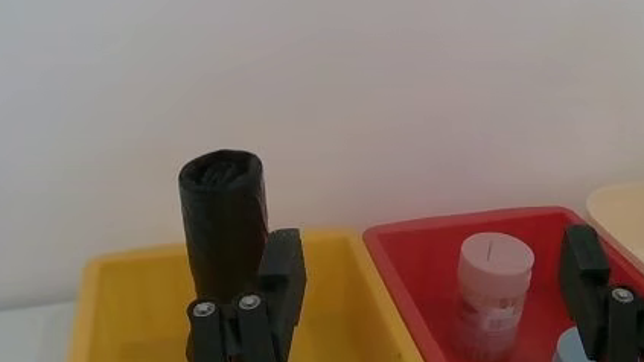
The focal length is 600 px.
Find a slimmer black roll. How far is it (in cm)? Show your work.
Pixel: (223, 187)
Edges: (184, 229), (266, 221)
Size in pixels = √((266 - 184)² + (229 - 221)²) = 82 px
True size ≈ 4.3 cm
Depth = focal length × true size / size in pixels = 600 × 4.3 / 82 = 31.5 cm
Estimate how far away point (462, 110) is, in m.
0.494
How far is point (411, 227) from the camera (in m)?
0.498
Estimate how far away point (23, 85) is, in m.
0.402
